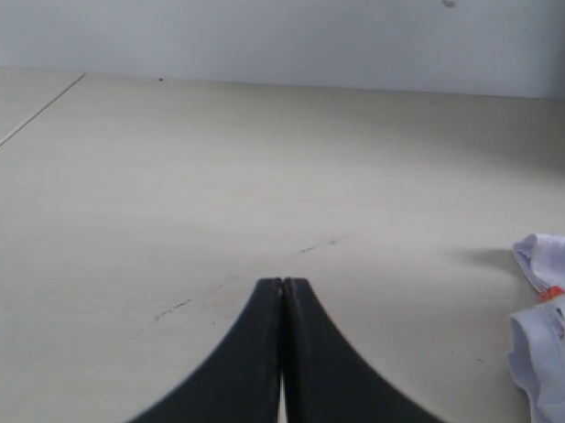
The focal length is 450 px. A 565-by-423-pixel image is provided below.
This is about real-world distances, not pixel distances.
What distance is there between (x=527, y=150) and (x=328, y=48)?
0.288 m

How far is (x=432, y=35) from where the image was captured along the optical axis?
0.602 meters

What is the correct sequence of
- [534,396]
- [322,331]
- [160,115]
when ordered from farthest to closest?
[160,115] → [534,396] → [322,331]

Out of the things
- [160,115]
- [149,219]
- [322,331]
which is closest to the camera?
[322,331]

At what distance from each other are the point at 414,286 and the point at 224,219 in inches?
6.82

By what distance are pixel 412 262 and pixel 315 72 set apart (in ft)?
1.226

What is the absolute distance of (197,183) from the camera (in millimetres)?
456

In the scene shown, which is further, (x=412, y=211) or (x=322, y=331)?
(x=412, y=211)

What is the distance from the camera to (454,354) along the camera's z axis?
0.995ft

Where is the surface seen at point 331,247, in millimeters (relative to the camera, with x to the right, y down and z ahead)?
(41, 30, 383)

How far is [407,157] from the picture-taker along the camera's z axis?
1.650ft

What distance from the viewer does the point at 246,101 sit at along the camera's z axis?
61.5 centimetres

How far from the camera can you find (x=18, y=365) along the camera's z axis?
0.958 feet

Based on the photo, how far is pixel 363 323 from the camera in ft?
1.055

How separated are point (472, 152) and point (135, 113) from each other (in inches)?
16.34

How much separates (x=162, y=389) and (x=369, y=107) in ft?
1.482

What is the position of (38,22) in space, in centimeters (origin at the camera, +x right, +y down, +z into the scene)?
(-34.8, -27.0, 63.8)

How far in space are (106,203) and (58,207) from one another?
0.043 meters

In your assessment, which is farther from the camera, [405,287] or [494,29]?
[494,29]

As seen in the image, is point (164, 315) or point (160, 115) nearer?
point (164, 315)

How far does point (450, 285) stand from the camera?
1.153 ft

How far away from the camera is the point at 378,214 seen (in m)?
0.419

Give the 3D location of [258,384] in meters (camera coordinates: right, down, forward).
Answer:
(-0.004, 0.027, 0.071)
